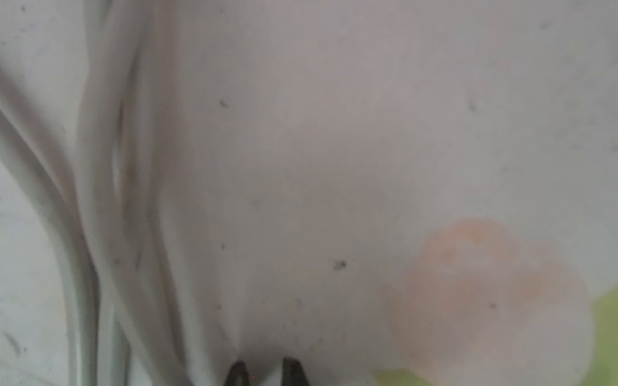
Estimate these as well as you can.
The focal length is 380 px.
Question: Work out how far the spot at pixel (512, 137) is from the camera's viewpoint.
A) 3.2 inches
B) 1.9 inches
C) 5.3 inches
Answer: A)

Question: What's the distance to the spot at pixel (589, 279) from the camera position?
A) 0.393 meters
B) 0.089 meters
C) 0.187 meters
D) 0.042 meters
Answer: B)

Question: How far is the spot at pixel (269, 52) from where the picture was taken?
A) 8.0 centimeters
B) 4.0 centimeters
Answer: A)

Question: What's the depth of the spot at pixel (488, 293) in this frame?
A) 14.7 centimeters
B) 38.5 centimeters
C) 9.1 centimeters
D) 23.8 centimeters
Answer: C)

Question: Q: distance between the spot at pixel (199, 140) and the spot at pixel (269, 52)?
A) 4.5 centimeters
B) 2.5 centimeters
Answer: B)

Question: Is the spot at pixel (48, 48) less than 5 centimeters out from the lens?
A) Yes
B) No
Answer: B)

